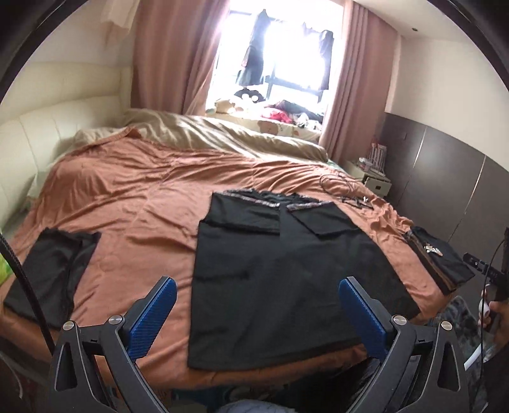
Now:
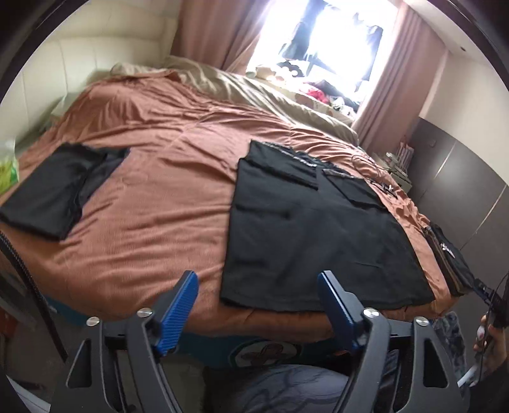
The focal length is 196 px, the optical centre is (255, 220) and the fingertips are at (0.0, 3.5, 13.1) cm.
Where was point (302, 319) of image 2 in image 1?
[263, 372]
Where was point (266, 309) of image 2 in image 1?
[228, 370]
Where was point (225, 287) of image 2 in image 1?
[191, 358]
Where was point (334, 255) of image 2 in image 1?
[296, 305]
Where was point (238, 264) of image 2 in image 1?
[200, 335]
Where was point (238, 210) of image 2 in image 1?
[198, 282]
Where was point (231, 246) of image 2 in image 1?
[193, 320]
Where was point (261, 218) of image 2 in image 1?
[220, 284]
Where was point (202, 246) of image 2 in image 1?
[171, 323]
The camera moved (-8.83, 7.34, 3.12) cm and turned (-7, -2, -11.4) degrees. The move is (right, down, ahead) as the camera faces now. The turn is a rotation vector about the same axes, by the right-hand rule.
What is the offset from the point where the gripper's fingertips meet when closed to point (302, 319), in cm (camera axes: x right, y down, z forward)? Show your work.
In image 1: (263, 372)
Lens distortion: too large to triangulate
Estimated depth ≈ 23.7 cm
Right of the camera ≈ 6.4 cm
Down from the camera ≈ 13.6 cm
From the fingertips = (right, down, depth) - fingertips = (6.4, 13.6, 23.7) - (0.0, 3.5, 13.1) = (6.4, 10.1, 10.6) cm
Would closing now pinch that exact spot? no
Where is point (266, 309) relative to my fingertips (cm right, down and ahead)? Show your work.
In image 1: (228, 370)
Lens distortion: too large to triangulate
Estimated depth ≈ 22.9 cm
Right of the camera ≈ 1.4 cm
Down from the camera ≈ 11.2 cm
From the fingertips = (right, down, depth) - fingertips = (1.4, 11.2, 22.9) - (0.0, 3.5, 13.1) = (1.4, 7.7, 9.8) cm
Would closing now pinch that exact spot? no
